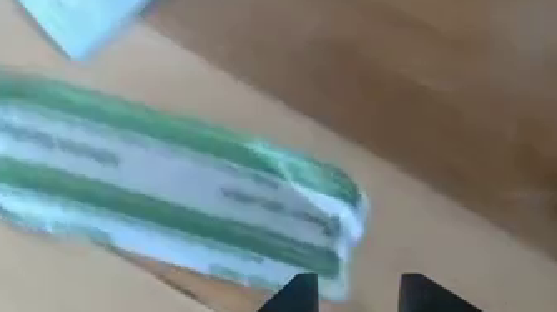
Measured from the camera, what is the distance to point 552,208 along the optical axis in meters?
0.11

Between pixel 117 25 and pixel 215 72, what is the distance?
2.2 cm

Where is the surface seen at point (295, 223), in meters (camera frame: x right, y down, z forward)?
(0.004, 0.015, 0.122)

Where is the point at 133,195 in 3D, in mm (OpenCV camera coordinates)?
(-33, 9, 127)

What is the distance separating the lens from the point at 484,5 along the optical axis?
10.5cm

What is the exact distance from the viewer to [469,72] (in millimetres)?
108

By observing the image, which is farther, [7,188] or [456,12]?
[7,188]

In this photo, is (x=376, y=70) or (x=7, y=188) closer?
(x=376, y=70)

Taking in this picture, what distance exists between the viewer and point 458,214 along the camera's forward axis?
0.387ft

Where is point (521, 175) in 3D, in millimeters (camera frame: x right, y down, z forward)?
(52, 4, 112)

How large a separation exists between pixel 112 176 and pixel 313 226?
0.156 ft

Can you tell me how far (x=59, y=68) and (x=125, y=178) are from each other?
0.03 m

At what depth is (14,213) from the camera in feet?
0.45

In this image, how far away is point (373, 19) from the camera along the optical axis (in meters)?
0.11

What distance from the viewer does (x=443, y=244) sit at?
121mm

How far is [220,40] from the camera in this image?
0.12 m

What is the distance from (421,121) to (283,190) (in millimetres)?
33

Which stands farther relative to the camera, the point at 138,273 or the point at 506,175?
the point at 138,273

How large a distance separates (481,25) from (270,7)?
42 mm

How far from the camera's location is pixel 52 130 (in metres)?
0.12

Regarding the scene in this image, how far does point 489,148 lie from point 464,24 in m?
0.03
